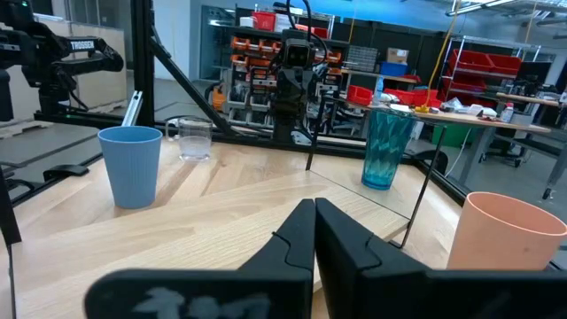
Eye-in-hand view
If you covered the left half of this photo with your hand, would most of the blue cup seen at column 130, row 143 still be visible?
No
Taking image rows numbered from the bottom, is the row of the orange cup seen at column 510, row 234 minus the row of the blue cup seen at column 130, row 143 negative or positive?
Negative
In the camera image, which one lacks the other on its left side: the blue cup seen at column 130, row 143 or the orange cup seen at column 510, row 234?
The blue cup
If a banner gradually covered the image from the bottom up, which of the orange cup seen at column 510, row 234 or the blue cup seen at column 130, row 143 would be hidden first?
The orange cup
Considering only the orange cup seen at column 510, row 234 and the blue cup seen at column 130, row 143, is the orange cup seen at column 510, row 234 in the foreground or the background?
The foreground
